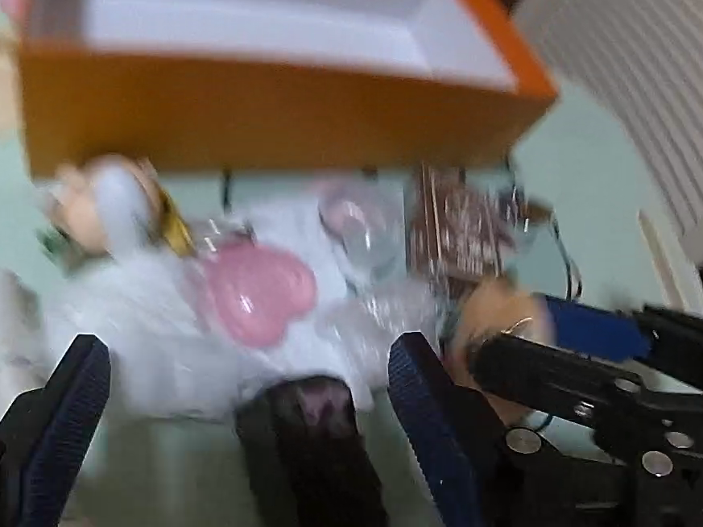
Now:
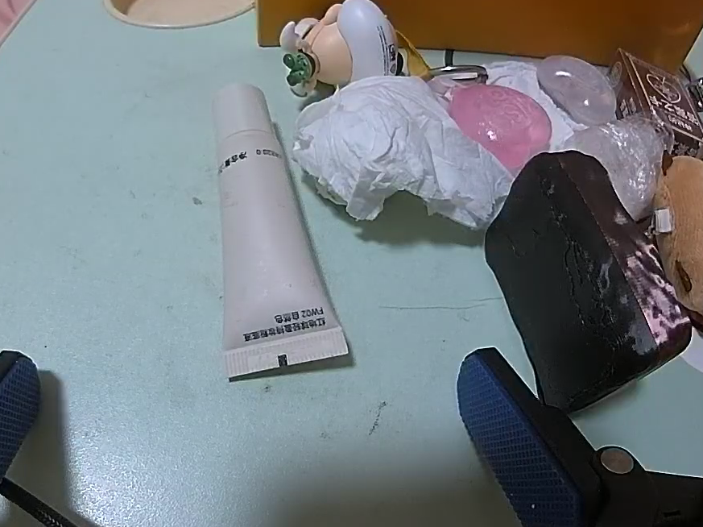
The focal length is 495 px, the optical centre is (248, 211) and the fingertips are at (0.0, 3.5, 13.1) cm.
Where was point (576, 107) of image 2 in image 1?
[355, 248]
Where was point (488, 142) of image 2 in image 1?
[237, 322]
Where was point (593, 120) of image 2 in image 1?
[371, 267]
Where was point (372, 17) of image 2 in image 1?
[127, 197]
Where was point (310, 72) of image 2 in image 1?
[64, 249]
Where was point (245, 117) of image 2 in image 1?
out of view
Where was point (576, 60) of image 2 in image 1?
[369, 188]
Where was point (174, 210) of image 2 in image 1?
out of view
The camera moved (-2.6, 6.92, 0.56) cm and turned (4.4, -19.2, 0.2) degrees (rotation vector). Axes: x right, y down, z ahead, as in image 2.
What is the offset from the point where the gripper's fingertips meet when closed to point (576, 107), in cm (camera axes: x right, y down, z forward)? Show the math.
Match in image 1: (355, 248)
Lens distortion: too large to triangulate
Depth ≈ 15.9 cm
Right of the camera ≈ 12.8 cm
Down from the camera ≈ -4.1 cm
From the fingertips = (right, down, depth) - fingertips = (12.8, -4.1, 15.9) - (0.0, 3.5, 13.1) = (12.8, -7.6, 2.8) cm
Between the fingers? no
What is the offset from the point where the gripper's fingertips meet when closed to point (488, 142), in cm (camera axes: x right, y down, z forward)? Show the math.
Match in image 1: (237, 322)
Lens distortion: large, but it mostly cancels out here
Corrected for the turn = (237, 322) rotated by (-4.4, 19.2, -0.2) degrees = (410, 370)
Shift in y = 370 - 142 = 228 px
Pixels from centre = 370 - 211 = 159 px
Depth = (focal length · move down - pixels from centre · move ahead) / shift = (495 · 6.92 - 159 · 0.56) / 228 = (3425.4 - 89.04) / 228 = 3336.36 / 228 = 14.6 cm
Right of the camera ≈ 7.8 cm
Down from the camera ≈ -2.2 cm
From the fingertips = (right, down, depth) - fingertips = (7.8, -2.2, 14.6) - (0.0, 3.5, 13.1) = (7.8, -5.7, 1.5) cm
Between the fingers? no
